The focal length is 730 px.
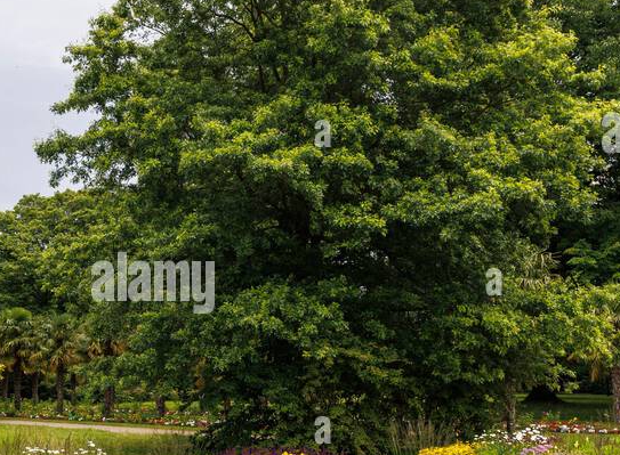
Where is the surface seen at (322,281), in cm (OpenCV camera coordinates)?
(19, 107, 1447)

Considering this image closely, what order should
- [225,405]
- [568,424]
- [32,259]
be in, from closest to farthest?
[225,405] → [568,424] → [32,259]

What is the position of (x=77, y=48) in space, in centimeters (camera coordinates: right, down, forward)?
(-529, -405, 1650)

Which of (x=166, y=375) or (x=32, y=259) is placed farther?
(x=32, y=259)

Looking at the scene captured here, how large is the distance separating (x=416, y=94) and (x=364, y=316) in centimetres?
450

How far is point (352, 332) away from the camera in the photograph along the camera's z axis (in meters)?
14.8

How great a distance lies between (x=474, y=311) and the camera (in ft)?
48.3

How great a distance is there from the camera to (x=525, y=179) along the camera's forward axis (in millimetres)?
14545

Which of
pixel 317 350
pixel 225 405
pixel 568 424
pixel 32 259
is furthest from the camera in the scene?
pixel 32 259

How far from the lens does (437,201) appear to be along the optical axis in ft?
43.8

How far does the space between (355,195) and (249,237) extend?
2209mm

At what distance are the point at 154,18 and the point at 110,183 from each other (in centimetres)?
365

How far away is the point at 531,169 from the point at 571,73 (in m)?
2.51

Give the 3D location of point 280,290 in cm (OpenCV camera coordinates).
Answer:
(-56, 114, 1321)

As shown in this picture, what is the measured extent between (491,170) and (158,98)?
20.7 ft

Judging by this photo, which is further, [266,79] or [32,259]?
[32,259]

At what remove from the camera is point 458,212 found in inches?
527

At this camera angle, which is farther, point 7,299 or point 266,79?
point 7,299

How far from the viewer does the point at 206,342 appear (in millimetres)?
13278

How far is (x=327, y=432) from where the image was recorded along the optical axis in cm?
1357

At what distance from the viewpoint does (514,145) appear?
15581mm

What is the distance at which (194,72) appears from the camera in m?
15.8

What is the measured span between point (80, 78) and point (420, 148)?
24.9 ft
